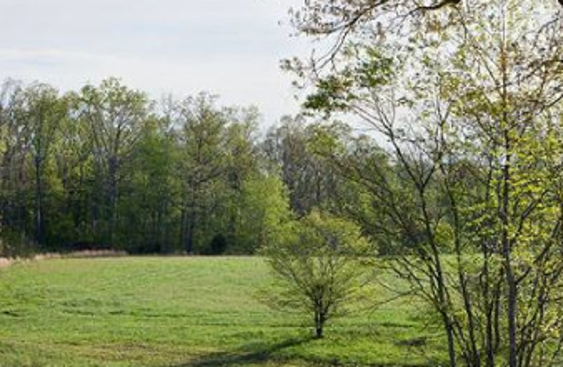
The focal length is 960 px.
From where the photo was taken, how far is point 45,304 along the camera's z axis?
49918 millimetres

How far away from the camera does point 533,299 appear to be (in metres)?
16.8

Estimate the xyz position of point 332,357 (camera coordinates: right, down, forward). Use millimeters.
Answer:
(1804, 6175, 33840)

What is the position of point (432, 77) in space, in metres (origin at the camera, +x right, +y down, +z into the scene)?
(2.63, -1.84, 16.72)

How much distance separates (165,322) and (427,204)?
27731 millimetres

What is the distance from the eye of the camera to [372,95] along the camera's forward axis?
16832mm

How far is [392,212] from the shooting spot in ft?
57.0

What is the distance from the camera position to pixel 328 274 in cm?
3704

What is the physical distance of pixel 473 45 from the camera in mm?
16367

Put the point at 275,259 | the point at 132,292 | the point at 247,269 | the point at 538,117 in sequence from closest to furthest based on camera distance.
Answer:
the point at 538,117 < the point at 275,259 < the point at 132,292 < the point at 247,269

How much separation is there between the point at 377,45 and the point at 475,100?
75.9 inches

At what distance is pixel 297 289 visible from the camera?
38.0 meters

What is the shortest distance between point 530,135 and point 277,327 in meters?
26.0

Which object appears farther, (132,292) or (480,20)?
(132,292)

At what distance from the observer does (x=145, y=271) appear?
62.4m

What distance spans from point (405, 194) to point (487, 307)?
8.20ft

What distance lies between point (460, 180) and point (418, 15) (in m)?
3.62

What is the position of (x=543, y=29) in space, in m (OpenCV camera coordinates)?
(3.76, -2.21, 13.79)

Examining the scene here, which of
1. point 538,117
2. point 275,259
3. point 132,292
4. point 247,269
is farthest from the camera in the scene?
point 247,269

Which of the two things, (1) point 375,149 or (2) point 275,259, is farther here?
(2) point 275,259

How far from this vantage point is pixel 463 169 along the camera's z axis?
1700 centimetres

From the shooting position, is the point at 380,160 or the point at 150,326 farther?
the point at 150,326

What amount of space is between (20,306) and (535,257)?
3794cm
